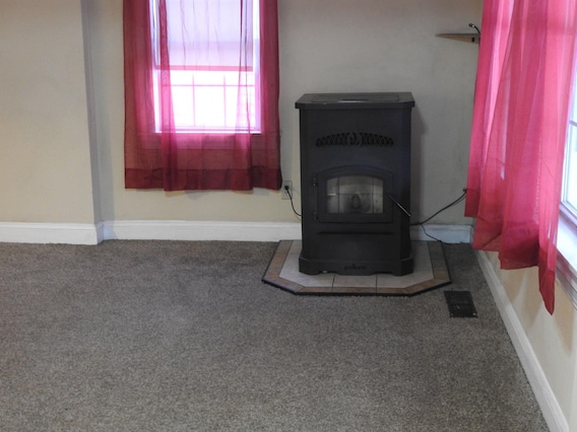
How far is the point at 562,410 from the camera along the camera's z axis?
2.35m

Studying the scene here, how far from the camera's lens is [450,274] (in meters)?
3.92

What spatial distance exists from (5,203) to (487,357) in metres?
2.91

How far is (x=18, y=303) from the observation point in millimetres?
3598

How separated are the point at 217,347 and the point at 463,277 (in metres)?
1.38

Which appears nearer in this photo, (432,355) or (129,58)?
(432,355)

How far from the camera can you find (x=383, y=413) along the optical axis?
257 centimetres

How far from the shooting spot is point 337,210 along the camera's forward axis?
12.8 feet

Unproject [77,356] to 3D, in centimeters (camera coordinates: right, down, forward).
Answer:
(-80, 53, 303)

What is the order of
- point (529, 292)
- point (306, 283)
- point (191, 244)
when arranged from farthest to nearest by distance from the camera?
point (191, 244) → point (306, 283) → point (529, 292)

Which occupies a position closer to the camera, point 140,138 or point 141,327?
point 141,327

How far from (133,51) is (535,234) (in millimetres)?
2613

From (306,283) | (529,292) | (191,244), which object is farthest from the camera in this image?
(191,244)

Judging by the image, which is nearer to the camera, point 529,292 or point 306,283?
point 529,292

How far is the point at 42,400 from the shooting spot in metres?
2.69

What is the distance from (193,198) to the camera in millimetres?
4586

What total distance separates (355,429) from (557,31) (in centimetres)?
131

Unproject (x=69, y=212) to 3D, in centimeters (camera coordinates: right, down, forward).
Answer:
(-124, -2, 455)

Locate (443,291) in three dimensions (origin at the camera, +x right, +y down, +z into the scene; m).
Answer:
(0.72, 0.35, 3.69)

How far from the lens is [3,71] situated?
438 cm

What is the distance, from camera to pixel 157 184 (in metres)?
4.52

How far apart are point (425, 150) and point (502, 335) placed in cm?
147

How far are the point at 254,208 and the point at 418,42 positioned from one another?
50.7 inches
